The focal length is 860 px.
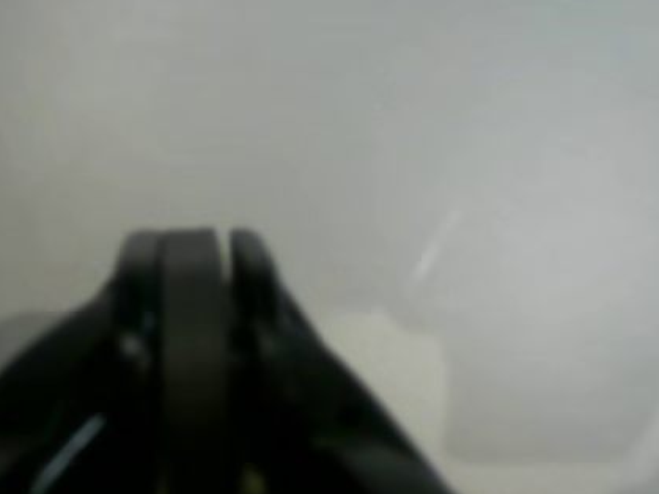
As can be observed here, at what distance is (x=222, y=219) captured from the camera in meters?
0.157

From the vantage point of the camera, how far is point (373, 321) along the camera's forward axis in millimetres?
156

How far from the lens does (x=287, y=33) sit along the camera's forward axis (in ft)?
0.542

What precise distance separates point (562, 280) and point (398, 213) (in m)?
0.031

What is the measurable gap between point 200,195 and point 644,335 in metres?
0.083

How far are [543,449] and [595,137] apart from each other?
57 millimetres

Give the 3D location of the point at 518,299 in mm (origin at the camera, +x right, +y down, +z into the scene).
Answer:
(33, 10, 160)

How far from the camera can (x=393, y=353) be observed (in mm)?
155

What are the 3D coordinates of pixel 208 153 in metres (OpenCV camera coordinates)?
(-0.023, -0.017, 0.159)

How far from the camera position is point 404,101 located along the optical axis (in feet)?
0.541

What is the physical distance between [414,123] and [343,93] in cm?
1.4

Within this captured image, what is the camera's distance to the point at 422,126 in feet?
0.539

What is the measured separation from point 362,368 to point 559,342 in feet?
0.115

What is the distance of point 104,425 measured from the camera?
0.085 m

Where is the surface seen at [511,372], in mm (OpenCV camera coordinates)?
(31, 23, 157)

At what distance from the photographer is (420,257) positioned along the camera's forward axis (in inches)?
6.27

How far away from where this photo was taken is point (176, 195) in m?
0.157
